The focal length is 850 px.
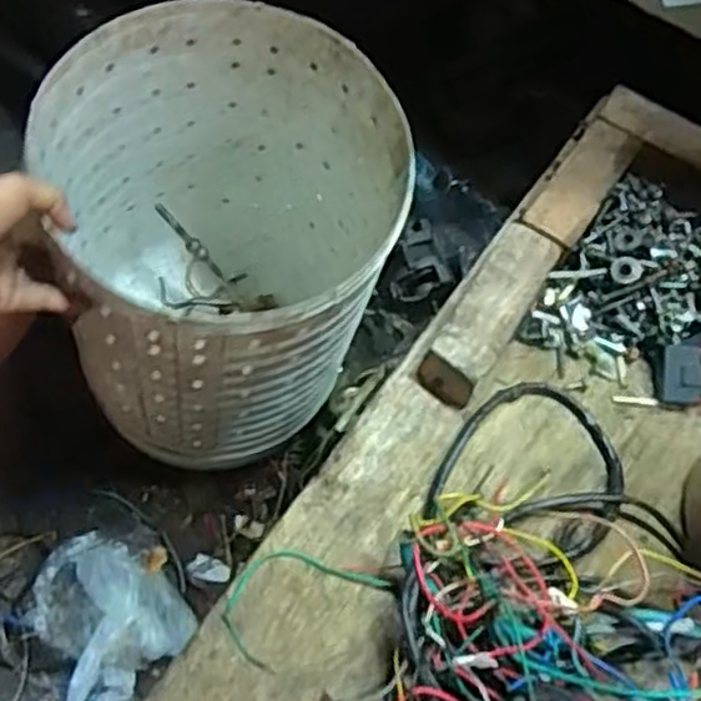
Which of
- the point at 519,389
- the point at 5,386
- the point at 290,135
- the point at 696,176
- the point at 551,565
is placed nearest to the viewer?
the point at 551,565

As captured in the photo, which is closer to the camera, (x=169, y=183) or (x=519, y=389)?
(x=519, y=389)

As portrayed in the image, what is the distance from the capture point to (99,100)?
0.608 meters

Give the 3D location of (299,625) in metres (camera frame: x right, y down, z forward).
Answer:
(-0.030, 0.153, 0.493)

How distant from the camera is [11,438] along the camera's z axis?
0.818 m

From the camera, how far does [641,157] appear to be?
2.062ft

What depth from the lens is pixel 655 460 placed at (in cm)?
57.1

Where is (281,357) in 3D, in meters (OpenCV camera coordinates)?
(-0.047, 0.003, 0.565)

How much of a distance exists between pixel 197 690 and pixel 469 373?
0.240 metres

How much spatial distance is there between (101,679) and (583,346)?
47.6 centimetres

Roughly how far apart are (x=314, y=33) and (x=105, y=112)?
0.172 metres

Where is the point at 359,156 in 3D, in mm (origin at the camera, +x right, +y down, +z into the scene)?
(7, -155, 667)

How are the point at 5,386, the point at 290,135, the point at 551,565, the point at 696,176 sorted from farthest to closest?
the point at 5,386
the point at 290,135
the point at 696,176
the point at 551,565

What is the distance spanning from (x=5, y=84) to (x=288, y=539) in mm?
756

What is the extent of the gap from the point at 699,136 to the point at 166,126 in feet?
1.370

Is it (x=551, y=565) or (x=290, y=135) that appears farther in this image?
(x=290, y=135)

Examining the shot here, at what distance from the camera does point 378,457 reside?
1.777 ft

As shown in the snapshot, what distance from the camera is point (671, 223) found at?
0.589 meters

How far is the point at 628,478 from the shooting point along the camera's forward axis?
55.9cm

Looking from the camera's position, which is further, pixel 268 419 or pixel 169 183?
pixel 169 183

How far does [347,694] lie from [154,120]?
451mm

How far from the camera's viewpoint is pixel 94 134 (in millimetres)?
628

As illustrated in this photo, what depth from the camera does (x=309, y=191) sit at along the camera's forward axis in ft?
2.500
